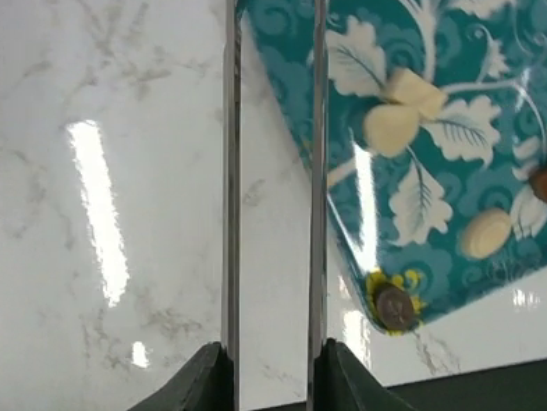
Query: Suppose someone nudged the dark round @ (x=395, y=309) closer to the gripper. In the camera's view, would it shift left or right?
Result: left
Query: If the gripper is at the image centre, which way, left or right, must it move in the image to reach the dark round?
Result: right
